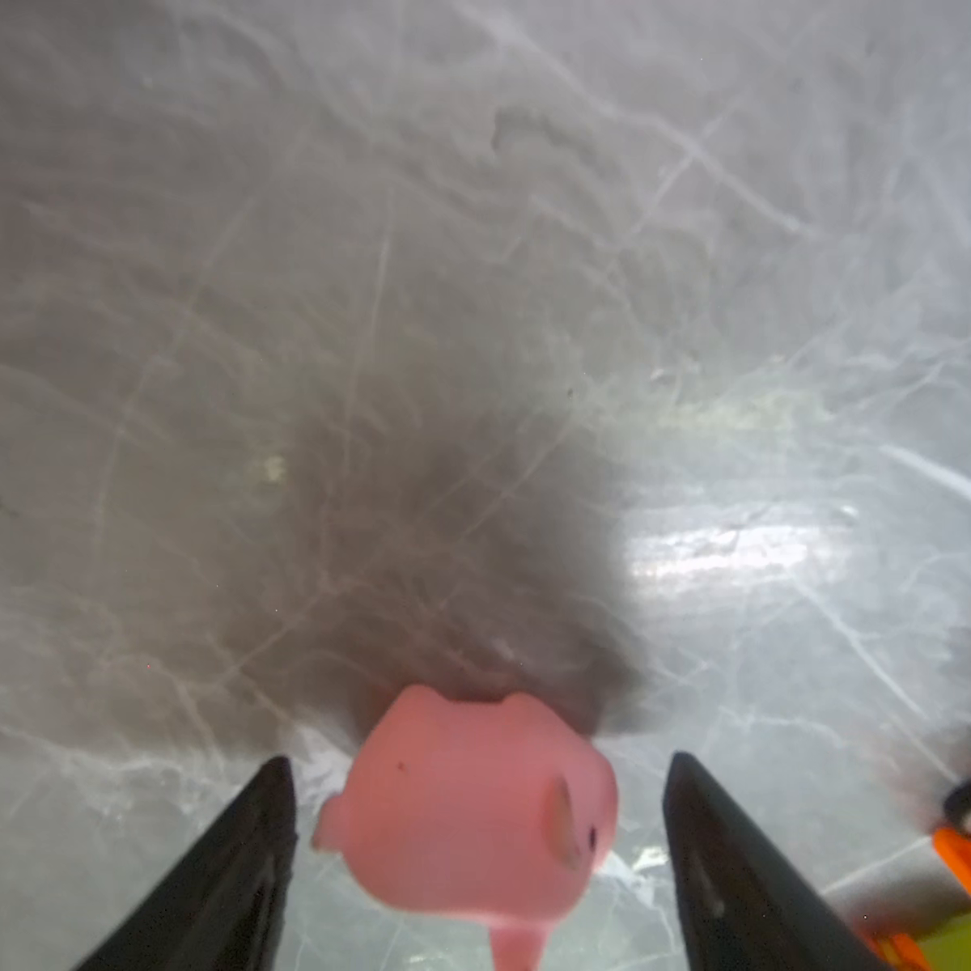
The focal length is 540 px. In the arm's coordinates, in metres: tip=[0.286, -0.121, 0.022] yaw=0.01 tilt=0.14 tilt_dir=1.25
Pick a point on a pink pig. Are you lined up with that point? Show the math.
Pink pig: at (472, 814)
Going straight down, the gripper lands at: (485, 784)
Error right in the image ≈ -0.002 m
Error up in the image ≈ 0.008 m (measured parallel to the ground, though from here the point appears below the landing spot)
Image right, in the arm's axes = (cos(yaw), sin(yaw)) = (cos(0.01), sin(0.01)) = (1.000, 0.010)
Image up, in the arm's axes = (-sin(yaw), cos(yaw)) = (-0.010, 1.000)
Move = error right × image right + error up × image up = -0.002 × (1.000, 0.010) + 0.008 × (-0.010, 1.000) = (-0.002, 0.008) m
Goal = tip + move = (0.286, -0.121) + (-0.002, 0.008) = (0.284, -0.113) m
Length of the move = √((-0.002)² + 0.008²) = 0.008 m
Lined up (within 0.02 m)? 0.008 < 0.02, so yes
